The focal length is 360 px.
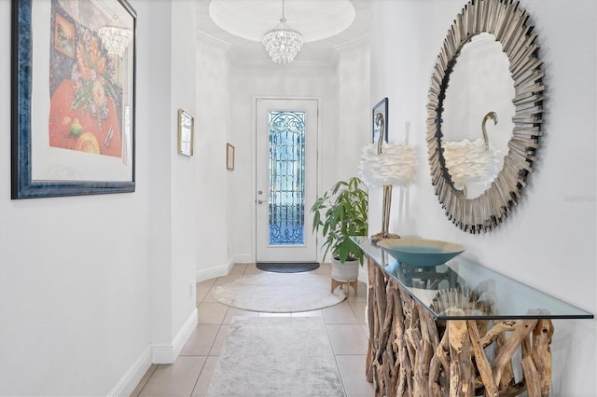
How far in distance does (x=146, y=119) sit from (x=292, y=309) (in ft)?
6.79

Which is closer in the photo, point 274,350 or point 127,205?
point 127,205

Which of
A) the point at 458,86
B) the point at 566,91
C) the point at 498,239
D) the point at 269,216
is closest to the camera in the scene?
the point at 566,91

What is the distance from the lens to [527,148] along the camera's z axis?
3.75ft

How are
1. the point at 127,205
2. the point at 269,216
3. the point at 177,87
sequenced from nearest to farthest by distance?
the point at 127,205, the point at 177,87, the point at 269,216

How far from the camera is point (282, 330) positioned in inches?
112

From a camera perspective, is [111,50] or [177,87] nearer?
[111,50]

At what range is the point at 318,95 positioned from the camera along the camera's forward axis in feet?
16.6

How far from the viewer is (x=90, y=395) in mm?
1568

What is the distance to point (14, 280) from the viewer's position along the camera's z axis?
44.2 inches

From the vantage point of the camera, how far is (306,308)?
3332 millimetres

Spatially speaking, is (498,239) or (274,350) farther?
(274,350)

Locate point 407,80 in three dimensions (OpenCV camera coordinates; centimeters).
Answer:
(68, -73, 221)

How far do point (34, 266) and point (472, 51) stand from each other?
6.08 ft

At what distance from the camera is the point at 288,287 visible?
399 cm

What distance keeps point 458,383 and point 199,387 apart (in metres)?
1.54

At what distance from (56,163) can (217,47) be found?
351 centimetres

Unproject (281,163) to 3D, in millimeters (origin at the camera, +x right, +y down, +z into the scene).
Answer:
(-248, -503, 5109)

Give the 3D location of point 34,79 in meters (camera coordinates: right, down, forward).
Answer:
(-0.88, -0.39, 1.18)

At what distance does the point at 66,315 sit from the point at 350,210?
2.74 m

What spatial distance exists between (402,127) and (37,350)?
214cm

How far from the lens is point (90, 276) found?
1.56 meters

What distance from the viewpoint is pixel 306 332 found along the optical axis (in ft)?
9.25
